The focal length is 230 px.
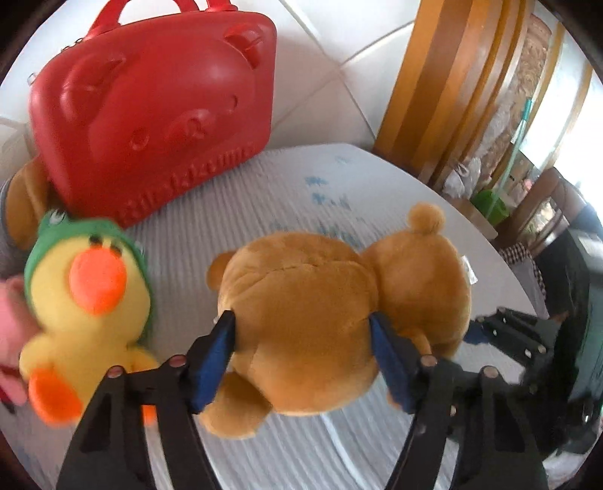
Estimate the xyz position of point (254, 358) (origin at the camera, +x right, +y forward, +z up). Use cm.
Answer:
(-2.2, 10.4, -5.0)

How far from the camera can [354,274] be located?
123 millimetres

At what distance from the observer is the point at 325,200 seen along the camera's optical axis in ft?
1.01

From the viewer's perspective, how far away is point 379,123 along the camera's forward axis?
21.86 inches

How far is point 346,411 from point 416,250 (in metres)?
0.14

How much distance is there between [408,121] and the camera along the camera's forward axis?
44.0cm

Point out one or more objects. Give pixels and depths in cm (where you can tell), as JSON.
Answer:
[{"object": "yellow duck", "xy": [86, 301]}, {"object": "pink toy", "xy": [9, 313]}, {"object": "pale ribbed table", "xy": [301, 452], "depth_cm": 13.9}, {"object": "red case", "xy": [150, 105], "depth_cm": 14.2}, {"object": "white tiled wall", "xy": [320, 37]}]

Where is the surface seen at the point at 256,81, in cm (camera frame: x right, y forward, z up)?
(-5.3, 21.3, 20.4)

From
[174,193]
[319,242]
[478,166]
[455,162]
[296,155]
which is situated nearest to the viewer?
[319,242]

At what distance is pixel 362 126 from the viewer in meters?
0.54

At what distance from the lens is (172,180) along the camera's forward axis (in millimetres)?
224

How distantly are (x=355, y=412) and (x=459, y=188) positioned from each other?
0.83 metres

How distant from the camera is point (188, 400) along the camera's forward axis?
0.06 metres

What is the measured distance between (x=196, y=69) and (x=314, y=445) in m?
0.35

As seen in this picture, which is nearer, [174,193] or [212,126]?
[212,126]

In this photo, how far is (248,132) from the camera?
266 mm

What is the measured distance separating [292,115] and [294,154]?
0.15m

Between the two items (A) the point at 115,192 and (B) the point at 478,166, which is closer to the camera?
(A) the point at 115,192
